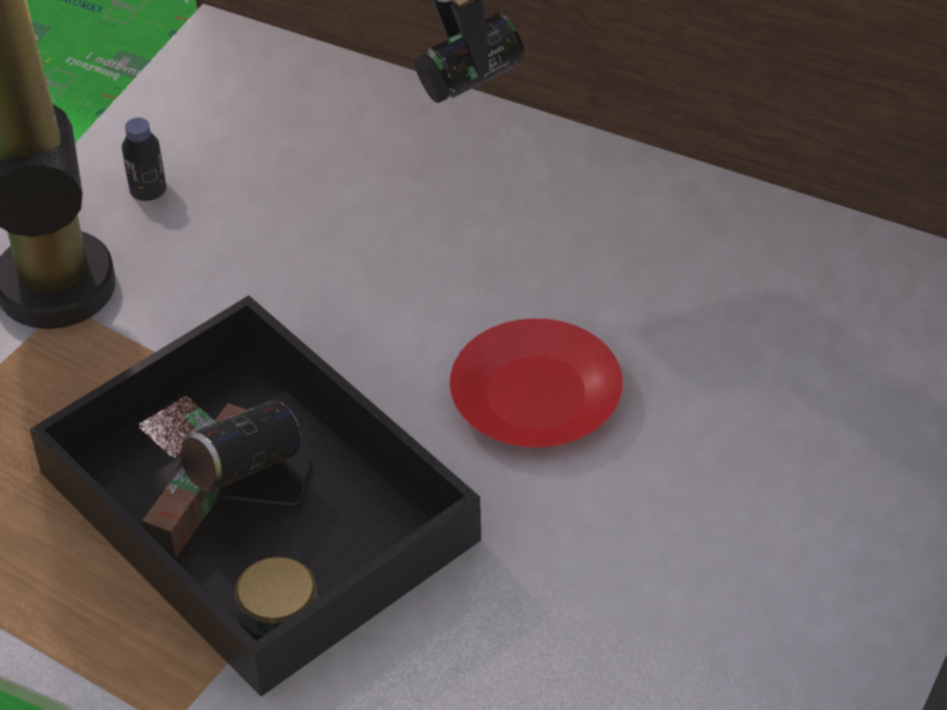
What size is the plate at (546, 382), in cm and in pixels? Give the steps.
Physical size ≈ 19.5 cm
Edges: (449, 382), (621, 382)
Size in pixels = 621 − 449 = 172 px
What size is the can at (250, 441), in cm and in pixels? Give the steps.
Physical size ≈ 13.3 cm
Edges: (184, 468), (298, 423)
Size in pixels = √((298 − 184)² + (468 − 423)²) = 123 px
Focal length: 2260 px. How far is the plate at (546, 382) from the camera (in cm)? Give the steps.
Distance from the camera = focal length × physical size / size in pixels = 2260 × 19.5 / 172 = 256.2 cm
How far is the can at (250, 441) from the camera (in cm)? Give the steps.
Distance from the camera = focal length × physical size / size in pixels = 2260 × 13.3 / 123 = 244.4 cm
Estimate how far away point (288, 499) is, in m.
2.458
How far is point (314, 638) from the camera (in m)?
2.306
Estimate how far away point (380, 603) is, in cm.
235.7
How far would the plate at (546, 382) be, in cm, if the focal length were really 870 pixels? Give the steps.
Distance from the camera = focal length × physical size / size in pixels = 870 × 19.5 / 172 = 98.6 cm
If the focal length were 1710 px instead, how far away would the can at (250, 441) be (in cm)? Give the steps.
Distance from the camera = focal length × physical size / size in pixels = 1710 × 13.3 / 123 = 184.9 cm
